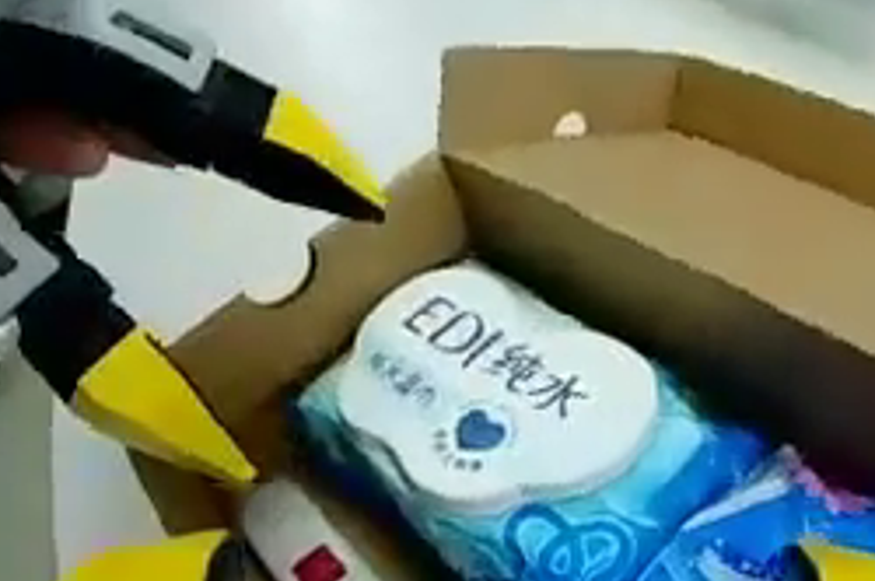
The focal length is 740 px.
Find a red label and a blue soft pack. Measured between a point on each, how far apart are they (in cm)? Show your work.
Red label: at (316, 568), depth ~ 21.4 cm
Blue soft pack: at (519, 435), depth ~ 19.8 cm
Difference in the image plane ~ 8.4 cm
Depth difference = 21.4 - 19.8 = 1.6 cm
Straight-line distance = sqrt(difference in the image plane**2 + depth difference**2) = sqrt(8.4**2 + 1.6**2) = 8.6 cm
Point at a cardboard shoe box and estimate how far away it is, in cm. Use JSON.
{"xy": [635, 218], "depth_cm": 23.3}
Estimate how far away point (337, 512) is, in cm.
24.8
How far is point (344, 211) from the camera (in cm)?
22.9
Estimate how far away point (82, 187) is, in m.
0.529
